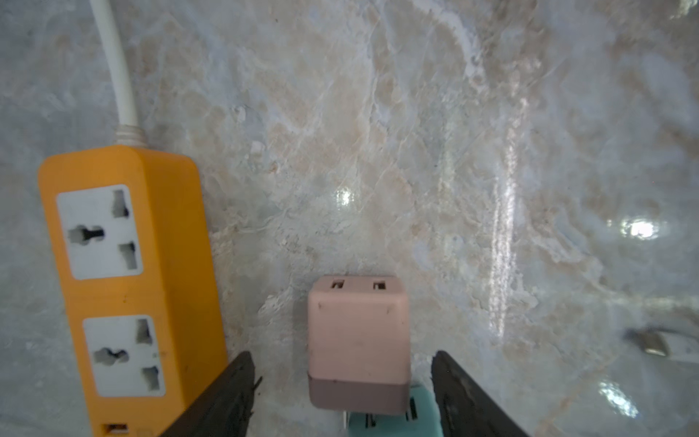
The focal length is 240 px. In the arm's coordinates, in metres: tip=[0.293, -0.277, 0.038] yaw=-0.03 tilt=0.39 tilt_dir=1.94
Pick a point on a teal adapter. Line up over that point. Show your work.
Teal adapter: at (419, 401)
Spot straight below the gripper: (345, 358)
Offset right in the image ~ 0.032 m
Offset up in the image ~ -0.028 m
Image right, in the arm's axes = (cos(yaw), sin(yaw)) = (cos(-0.03), sin(-0.03)) = (1.000, -0.030)
Image up, in the arm's axes = (-sin(yaw), cos(yaw)) = (0.030, 1.000)
Move = offset right * image right + offset up * image up = 0.032 * (1.000, -0.030) + (-0.028) * (0.030, 1.000) = (0.031, -0.029) m
Target = tip + move = (0.293, -0.277) + (0.031, -0.029) = (0.324, -0.306) m
Distance to move = sqrt(0.031**2 + (-0.029)**2) = 0.042 m
Lined up before the move (within 0.02 m)? 0.042 >= 0.02, so no
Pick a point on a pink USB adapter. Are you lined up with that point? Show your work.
Pink USB adapter: at (359, 340)
Spot straight below the gripper: (345, 358)
Offset right in the image ~ 0.006 m
Offset up in the image ~ 0.007 m
Image right, in the arm's axes = (cos(yaw), sin(yaw)) = (cos(-0.03), sin(-0.03)) = (1.000, -0.030)
Image up, in the arm's axes = (-sin(yaw), cos(yaw)) = (0.030, 1.000)
Move = offset right * image right + offset up * image up = 0.006 * (1.000, -0.030) + 0.007 * (0.030, 1.000) = (0.006, 0.007) m
Target = tip + move = (0.293, -0.277) + (0.006, 0.007) = (0.299, -0.270) m
Distance to move = sqrt(0.006**2 + 0.007**2) = 0.009 m
Lined up (within 0.02 m)? 0.009 < 0.02, so yes
